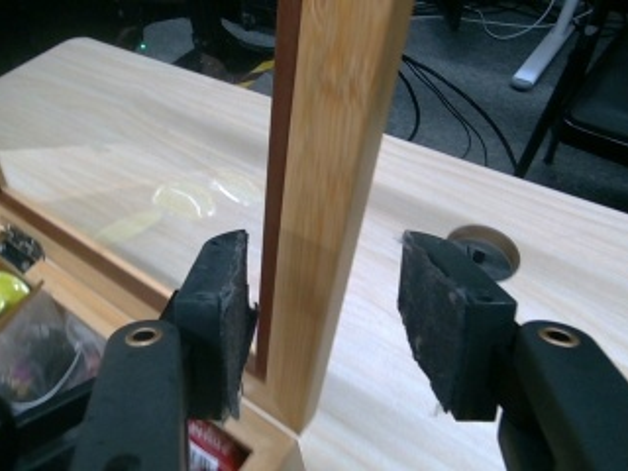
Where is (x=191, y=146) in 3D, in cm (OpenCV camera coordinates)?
(-11.2, -8.2, 38.3)

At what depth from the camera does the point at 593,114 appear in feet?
2.430

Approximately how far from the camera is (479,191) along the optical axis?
341 millimetres

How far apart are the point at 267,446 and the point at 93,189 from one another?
11.22 inches

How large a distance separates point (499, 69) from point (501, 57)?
0.268ft

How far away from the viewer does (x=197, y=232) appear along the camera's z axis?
320 millimetres

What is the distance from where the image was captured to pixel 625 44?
2.758 ft

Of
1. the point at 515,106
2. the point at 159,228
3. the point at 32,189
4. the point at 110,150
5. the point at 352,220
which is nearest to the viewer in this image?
the point at 352,220

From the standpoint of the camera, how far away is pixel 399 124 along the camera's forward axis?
54.77 inches

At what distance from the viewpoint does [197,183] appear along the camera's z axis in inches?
13.91

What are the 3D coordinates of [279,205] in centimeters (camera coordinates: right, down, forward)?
(-0.9, -0.8, 11.0)

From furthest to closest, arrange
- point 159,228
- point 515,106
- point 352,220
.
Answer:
point 515,106 → point 159,228 → point 352,220

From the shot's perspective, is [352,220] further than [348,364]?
No

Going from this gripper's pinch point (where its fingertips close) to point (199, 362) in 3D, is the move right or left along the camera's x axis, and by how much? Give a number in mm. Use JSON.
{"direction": "left", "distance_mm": 22}

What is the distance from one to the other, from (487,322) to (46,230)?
21.5cm

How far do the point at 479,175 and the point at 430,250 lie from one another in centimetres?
29.0

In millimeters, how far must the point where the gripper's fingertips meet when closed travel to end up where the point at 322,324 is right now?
24

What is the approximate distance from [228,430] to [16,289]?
0.161m

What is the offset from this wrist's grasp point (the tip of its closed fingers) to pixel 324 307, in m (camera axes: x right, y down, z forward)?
(0.001, 0.014, 0.009)

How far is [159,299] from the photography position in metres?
0.181

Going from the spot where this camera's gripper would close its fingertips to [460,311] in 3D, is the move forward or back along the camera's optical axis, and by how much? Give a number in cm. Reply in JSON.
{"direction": "back", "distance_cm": 3.9}

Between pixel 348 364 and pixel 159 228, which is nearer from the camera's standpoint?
pixel 348 364

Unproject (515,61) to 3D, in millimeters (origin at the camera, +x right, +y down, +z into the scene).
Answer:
(730, -633, 1592)

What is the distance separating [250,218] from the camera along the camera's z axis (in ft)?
1.070

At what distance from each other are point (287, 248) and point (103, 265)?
0.393ft

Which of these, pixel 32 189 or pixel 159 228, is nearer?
pixel 159 228

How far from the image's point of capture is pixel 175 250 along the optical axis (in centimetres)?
31.0
